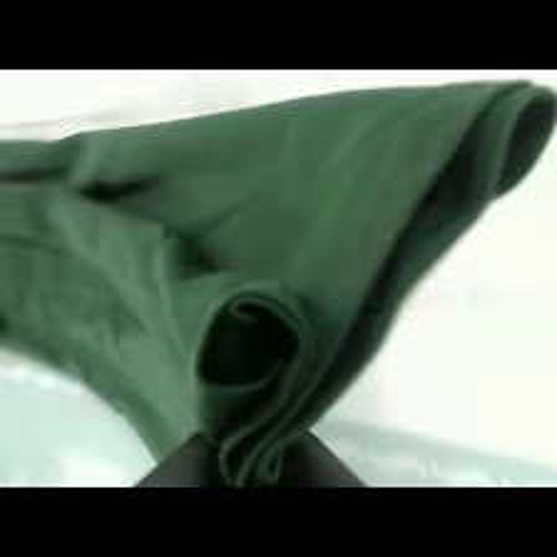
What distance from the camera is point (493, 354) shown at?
0.281m

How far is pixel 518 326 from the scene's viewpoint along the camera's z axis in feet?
0.890

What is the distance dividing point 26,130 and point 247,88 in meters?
0.183

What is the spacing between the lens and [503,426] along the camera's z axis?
287mm

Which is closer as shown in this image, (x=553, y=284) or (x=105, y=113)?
(x=553, y=284)

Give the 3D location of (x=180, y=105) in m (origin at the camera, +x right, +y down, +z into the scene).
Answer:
(-0.037, -0.121, 0.339)

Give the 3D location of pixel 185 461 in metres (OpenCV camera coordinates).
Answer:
(-0.014, 0.038, 0.144)

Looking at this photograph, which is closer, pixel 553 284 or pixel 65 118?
pixel 553 284

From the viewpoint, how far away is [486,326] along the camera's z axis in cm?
27.9

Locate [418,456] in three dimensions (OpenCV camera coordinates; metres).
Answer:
(0.098, 0.081, 0.315)

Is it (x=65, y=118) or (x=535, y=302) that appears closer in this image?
(x=535, y=302)

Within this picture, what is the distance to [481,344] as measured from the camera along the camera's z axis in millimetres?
283

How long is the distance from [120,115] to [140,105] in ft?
0.059

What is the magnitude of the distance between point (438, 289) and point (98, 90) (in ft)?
0.805

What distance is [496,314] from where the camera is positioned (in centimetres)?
27.5

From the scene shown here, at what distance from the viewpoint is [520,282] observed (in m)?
0.266

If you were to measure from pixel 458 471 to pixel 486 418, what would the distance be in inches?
1.36

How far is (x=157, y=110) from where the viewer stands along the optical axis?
1.138 ft

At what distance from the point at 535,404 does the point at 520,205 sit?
0.096m

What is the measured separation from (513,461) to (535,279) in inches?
3.71

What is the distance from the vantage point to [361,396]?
324 mm
